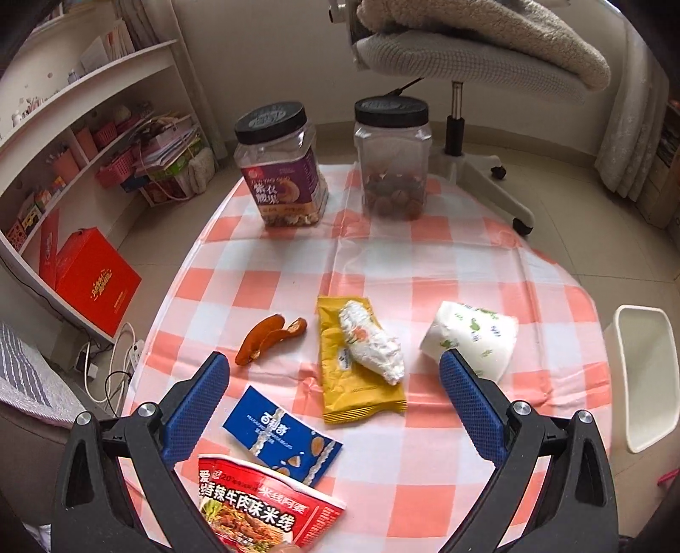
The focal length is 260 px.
If the camera swivels sideways, in which direction, right or left, is the tipped paper cup lost before it is ever centred?
=> left
A graduated filter darkens the photo progressively toward its top edge. Which of the blue packet at 281,434 or the tipped paper cup gets darkened more?
=> the tipped paper cup
If you pan a magnifier upward starting at the photo's bottom edge, which of the blue packet at 281,434 or the orange peel does it pass over first?
=> the blue packet
